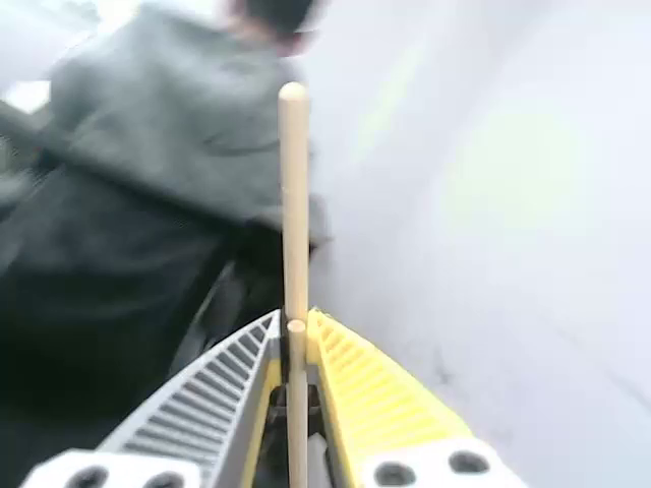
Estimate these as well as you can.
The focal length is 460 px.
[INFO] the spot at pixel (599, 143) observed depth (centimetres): 76.2
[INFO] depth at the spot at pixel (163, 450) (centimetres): 8.1
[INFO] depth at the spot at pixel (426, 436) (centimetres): 8.5
